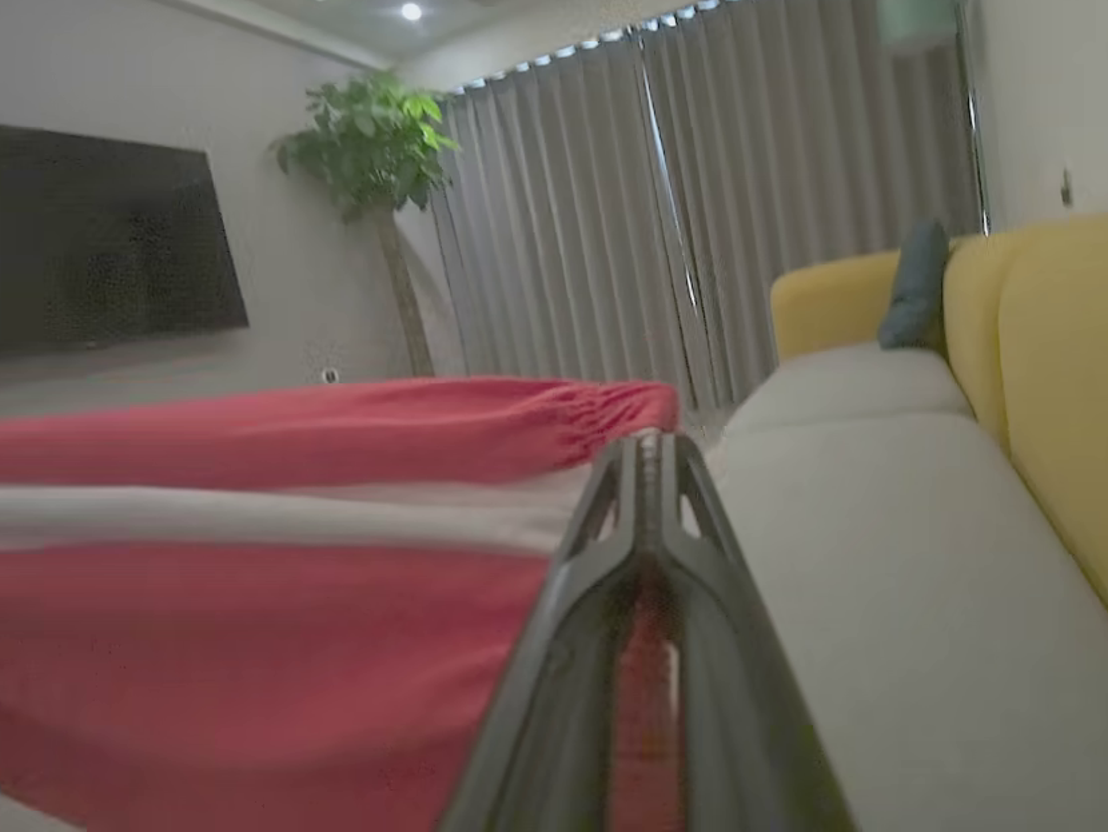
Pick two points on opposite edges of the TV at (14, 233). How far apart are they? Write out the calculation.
Physical span ≈ 71.1 cm
Endpoints: (0, 125), (31, 353)
Span in the image = √((31 - 0)² + (353 - 125)²) = 230 px
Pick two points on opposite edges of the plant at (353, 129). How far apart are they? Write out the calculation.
Physical span ≈ 76.1 cm
Endpoints: (308, 96), (433, 190)
Span in the image = √((433 - 308)² + (190 - 96)²) = 156 px
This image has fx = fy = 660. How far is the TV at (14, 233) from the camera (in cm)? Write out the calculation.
Depth = focal length · physical span / span in the image = 660 · 71.1 / 230 = 204.0 cm
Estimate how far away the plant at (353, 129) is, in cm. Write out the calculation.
Depth = focal length · physical span / span in the image = 660 · 76.1 / 156 = 322.0 cm
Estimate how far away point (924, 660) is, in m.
0.505
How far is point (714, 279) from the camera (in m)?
3.577
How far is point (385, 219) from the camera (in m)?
3.376
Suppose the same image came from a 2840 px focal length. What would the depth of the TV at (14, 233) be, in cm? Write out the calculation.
Depth = focal length · physical span / span in the image = 2840 · 71.1 / 230 = 877.9 cm
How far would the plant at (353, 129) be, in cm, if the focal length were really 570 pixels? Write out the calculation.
Depth = focal length · physical span / span in the image = 570 · 76.1 / 156 = 278.1 cm
